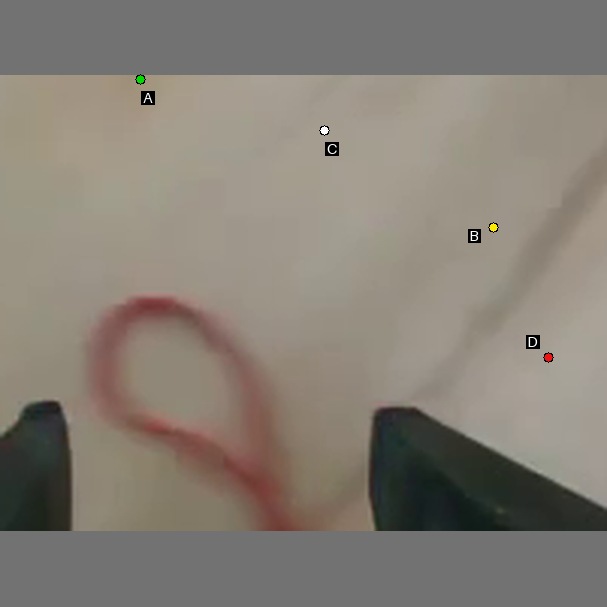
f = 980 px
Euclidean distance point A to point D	10.1 centimetres
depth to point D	20.8 centimetres
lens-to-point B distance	20.9 centimetres
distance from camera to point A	20.3 centimetres
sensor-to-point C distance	20.7 centimetres
